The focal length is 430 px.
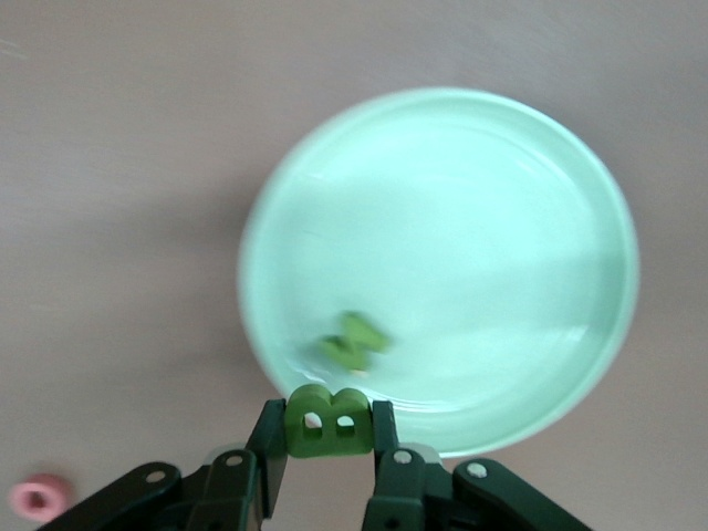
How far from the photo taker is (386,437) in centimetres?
13.0

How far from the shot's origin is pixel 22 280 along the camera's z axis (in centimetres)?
25.2

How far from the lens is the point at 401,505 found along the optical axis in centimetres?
9.0

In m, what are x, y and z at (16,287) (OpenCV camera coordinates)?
(-0.204, 0.012, 0.254)

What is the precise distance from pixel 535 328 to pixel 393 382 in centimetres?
8.9

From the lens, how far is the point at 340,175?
22.5cm

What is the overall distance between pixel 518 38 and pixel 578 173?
7.3 cm

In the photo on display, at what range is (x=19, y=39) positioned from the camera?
0.217 meters

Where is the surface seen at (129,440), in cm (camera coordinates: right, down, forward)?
(-15.0, 11.5, 28.0)

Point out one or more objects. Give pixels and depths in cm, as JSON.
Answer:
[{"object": "pale green plate", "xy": [498, 221], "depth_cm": 23.1}, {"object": "red letter", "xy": [42, 496], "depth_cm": 29.5}]

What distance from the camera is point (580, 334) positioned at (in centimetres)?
23.5

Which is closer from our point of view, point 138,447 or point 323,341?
point 323,341

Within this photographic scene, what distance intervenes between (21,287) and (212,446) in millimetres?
152

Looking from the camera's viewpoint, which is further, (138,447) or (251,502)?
(138,447)

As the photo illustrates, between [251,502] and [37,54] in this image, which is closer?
[251,502]

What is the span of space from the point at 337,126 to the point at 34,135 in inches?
6.64

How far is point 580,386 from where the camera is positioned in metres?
0.231

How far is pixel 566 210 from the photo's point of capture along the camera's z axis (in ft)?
0.734
